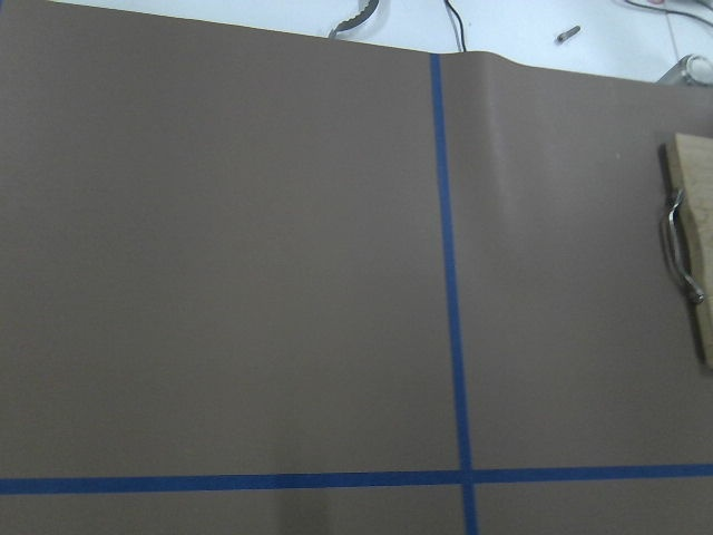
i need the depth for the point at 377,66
~50.2cm
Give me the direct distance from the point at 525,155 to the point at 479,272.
~13.4cm
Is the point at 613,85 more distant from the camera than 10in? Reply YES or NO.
YES
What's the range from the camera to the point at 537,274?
~46.6cm
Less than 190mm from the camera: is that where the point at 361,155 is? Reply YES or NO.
NO
